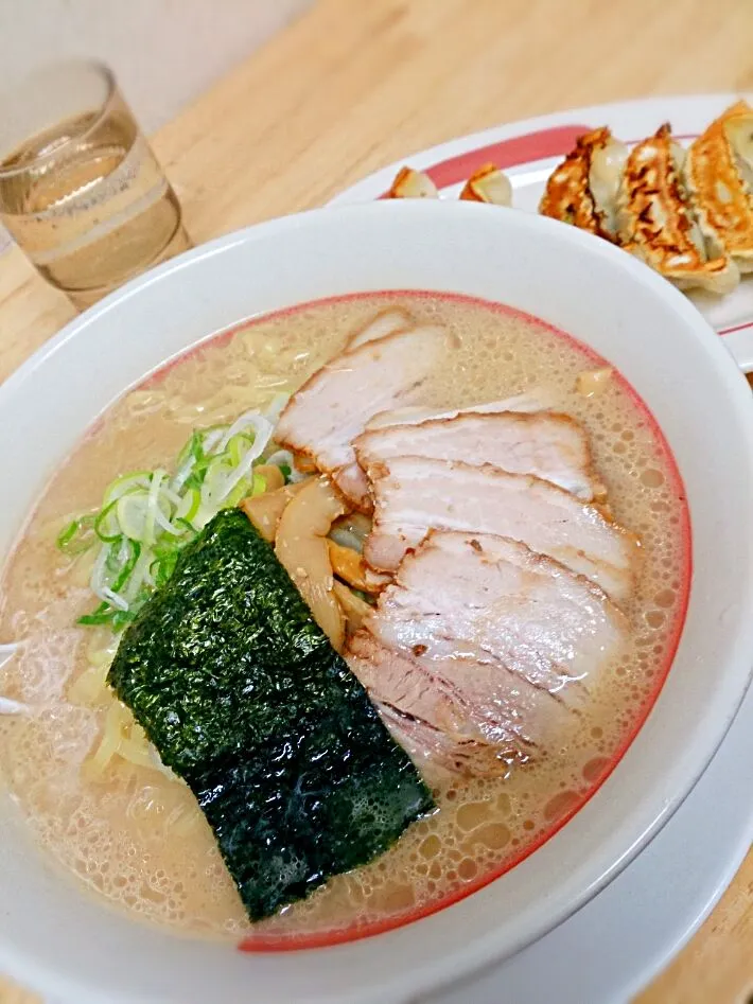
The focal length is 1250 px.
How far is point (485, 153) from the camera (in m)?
0.493
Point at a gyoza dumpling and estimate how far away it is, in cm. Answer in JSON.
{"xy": [666, 217], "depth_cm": 43.1}
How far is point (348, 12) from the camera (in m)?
0.599
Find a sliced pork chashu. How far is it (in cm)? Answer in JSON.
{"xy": [484, 650], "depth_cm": 34.6}
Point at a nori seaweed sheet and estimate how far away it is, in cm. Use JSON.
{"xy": [264, 720], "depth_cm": 34.7}
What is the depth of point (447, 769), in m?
0.345
